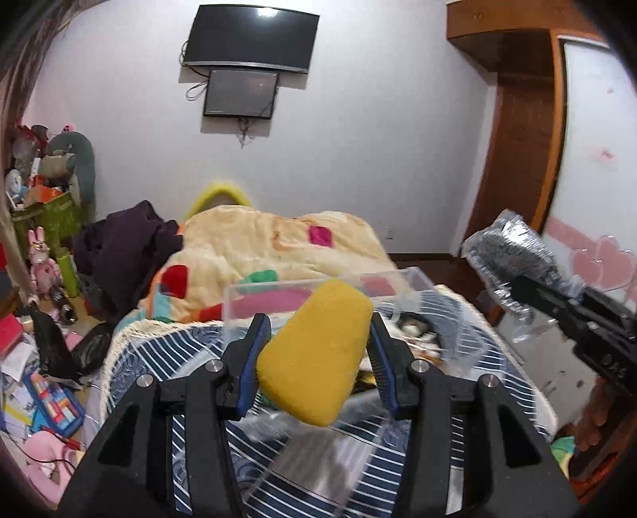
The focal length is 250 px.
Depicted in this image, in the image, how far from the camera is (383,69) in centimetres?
124.7

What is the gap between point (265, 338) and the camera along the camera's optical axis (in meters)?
0.104

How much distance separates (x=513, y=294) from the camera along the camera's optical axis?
0.410 feet

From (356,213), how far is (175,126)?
135.4 centimetres

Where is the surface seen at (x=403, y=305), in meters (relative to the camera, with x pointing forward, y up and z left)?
(0.351, -0.072, -0.128)

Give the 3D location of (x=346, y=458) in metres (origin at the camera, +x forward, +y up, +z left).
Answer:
(0.169, -0.185, -0.025)

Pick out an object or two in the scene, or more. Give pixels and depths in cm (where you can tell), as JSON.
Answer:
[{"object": "yellow sponge", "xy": [317, 353], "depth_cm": 9.0}, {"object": "clear plastic bin", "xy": [413, 292]}]

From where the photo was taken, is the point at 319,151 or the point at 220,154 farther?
the point at 319,151

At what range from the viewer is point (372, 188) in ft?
5.502

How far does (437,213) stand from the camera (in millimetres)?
1991

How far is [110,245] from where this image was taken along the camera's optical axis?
474 mm

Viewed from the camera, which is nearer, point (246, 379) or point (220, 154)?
point (246, 379)

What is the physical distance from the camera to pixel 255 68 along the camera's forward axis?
1.020 m

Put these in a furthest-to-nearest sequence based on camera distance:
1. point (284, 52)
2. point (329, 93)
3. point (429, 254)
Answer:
point (429, 254) > point (329, 93) > point (284, 52)

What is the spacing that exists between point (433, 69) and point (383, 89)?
54.5cm

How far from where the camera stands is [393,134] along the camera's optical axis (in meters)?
1.517

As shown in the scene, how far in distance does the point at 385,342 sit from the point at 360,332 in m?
0.013

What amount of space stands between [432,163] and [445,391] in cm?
204.1
